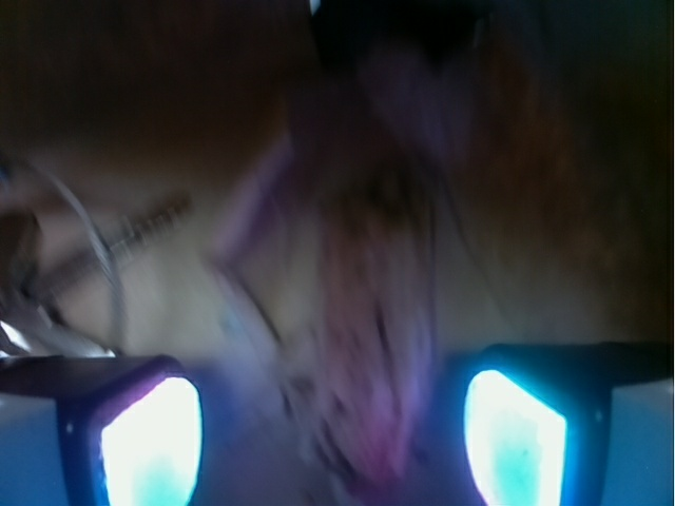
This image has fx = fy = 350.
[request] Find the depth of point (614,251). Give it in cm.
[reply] around 7.8 centimeters
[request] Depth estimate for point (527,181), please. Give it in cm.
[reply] around 7.9 centimeters
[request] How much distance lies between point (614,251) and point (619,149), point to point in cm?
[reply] around 2.6 centimeters
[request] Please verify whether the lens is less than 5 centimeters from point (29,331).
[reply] no
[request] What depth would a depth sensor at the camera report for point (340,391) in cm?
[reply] around 7.5 centimeters
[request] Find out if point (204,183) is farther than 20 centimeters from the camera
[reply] no
